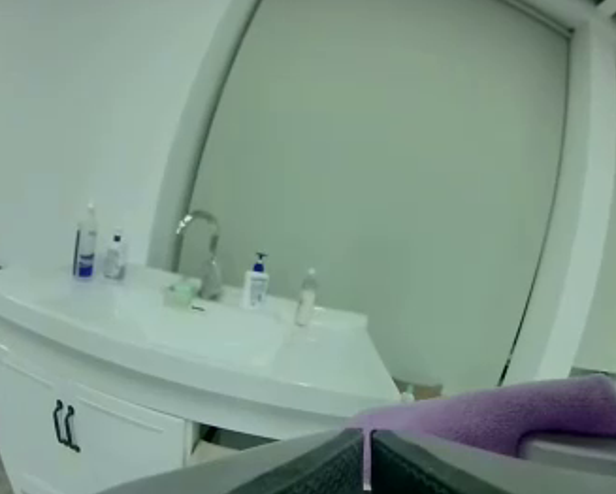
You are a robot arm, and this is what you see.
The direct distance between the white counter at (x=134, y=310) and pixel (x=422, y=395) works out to one hundred eight centimetres.
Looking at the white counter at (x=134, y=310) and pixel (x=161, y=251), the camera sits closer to the white counter at (x=134, y=310).
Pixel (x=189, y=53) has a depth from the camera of ninety-five centimetres.
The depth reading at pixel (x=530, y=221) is one hundred five centimetres.
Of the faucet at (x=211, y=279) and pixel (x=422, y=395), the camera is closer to the faucet at (x=211, y=279).
